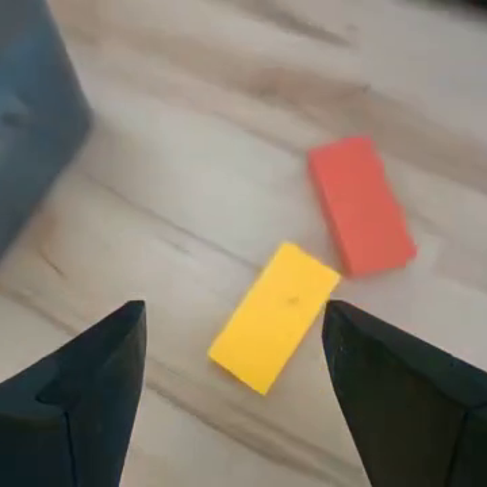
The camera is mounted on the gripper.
Suppose a sheet of paper hides the photo's right half. Would most of the red block at <363, 204> be hidden?
Yes

Suppose a light puff of air blows the red block at <363, 204> slightly toward the camera's right. Do the red block at <363, 204> and the yellow block at <276, 317> end up further apart or closer together?
Further apart

